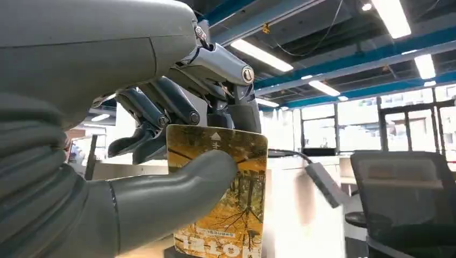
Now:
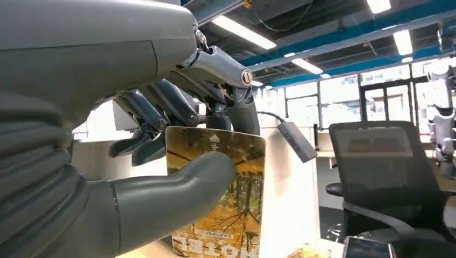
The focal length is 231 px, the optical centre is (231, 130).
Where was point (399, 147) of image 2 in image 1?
[425, 176]
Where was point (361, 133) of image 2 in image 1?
[384, 161]
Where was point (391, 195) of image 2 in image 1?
[419, 230]
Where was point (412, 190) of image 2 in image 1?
[443, 226]
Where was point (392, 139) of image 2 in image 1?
[418, 169]
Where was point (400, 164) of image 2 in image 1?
[427, 197]
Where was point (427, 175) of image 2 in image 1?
out of view
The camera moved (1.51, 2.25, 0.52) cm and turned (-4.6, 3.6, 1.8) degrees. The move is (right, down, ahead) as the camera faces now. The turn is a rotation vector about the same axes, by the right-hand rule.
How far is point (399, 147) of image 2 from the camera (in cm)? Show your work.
Same point in image 1: (425, 176)
Lens distortion: small
With the camera's turn undone = (425, 176) rotated by (4.6, -3.6, -1.8) degrees = (400, 150)
Disparity in y = 150 - 147 = 3 px, too small to triangulate
Depth ≈ 96.8 cm
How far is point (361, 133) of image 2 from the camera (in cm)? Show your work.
Same point in image 1: (384, 161)
Lens distortion: small
With the camera's turn undone = (384, 161) rotated by (4.6, -3.6, -1.8) degrees = (364, 137)
Disparity in y = 137 - 133 = 4 px, too small to triangulate
Depth ≈ 98.5 cm
